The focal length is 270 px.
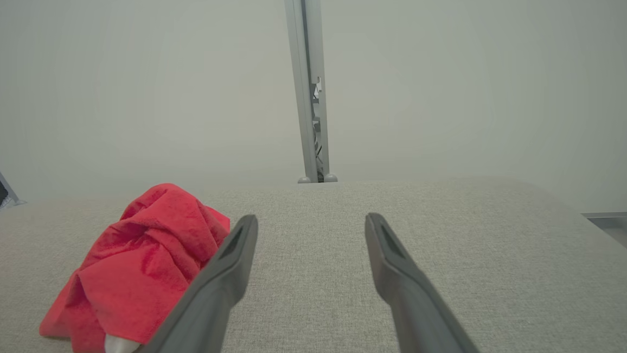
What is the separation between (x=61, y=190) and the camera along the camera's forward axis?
82.3 centimetres

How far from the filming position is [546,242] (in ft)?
0.951

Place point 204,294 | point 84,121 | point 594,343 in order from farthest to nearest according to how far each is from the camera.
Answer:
point 84,121 > point 594,343 > point 204,294

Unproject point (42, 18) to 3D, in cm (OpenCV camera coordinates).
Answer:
(-65.1, -38.2, 62.3)

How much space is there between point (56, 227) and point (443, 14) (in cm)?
82.9

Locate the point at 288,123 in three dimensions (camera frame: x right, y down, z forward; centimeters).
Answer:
(-6.8, -14.0, 72.1)

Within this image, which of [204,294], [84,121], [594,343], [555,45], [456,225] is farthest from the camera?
[84,121]

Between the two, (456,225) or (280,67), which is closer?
(456,225)

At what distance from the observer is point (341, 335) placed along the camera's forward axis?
0.205 meters

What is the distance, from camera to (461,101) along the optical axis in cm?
67.1

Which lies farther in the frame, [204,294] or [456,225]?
[456,225]

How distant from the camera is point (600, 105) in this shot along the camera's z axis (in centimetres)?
64.6

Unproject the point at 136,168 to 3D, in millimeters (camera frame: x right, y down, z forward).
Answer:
(-530, -25, 786)

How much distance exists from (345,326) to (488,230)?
216 mm

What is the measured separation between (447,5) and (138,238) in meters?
0.703

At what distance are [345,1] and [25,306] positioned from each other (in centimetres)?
72.0

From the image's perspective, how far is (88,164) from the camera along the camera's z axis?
0.785m

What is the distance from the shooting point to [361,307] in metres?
0.226

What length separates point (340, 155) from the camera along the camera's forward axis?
29.96 inches

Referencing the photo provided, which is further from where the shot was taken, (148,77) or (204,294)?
(148,77)

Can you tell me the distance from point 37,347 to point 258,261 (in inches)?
8.28

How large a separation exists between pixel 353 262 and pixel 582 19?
745 millimetres

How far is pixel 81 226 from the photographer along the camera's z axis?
0.391m
